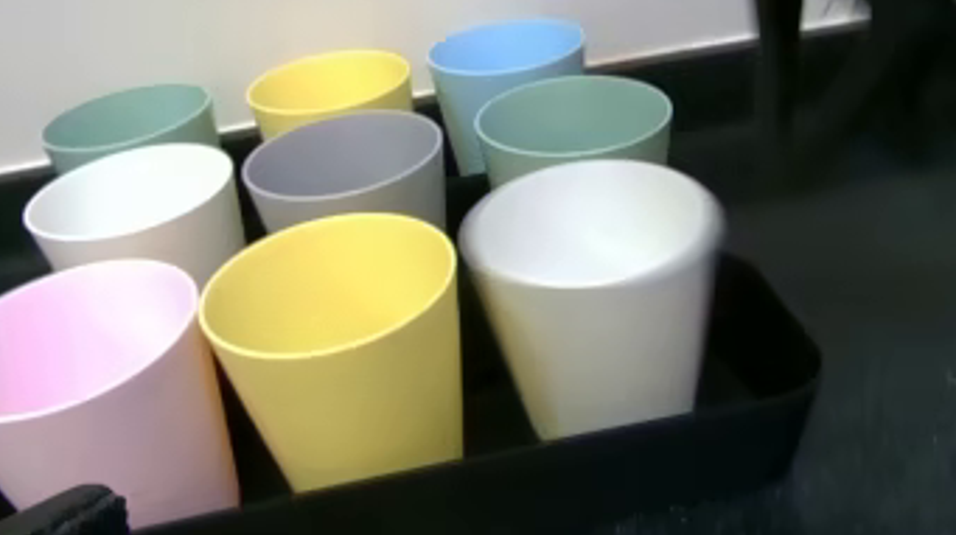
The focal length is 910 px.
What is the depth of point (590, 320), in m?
0.275
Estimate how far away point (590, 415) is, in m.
0.300
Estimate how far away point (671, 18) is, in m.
0.516
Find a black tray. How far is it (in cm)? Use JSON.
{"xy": [525, 488], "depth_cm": 28.4}
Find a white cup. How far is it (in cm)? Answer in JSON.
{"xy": [164, 177], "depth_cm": 38.6}
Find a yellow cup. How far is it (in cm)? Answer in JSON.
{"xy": [326, 306], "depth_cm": 32.1}
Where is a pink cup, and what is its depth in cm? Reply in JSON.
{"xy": [60, 418], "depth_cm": 24.6}
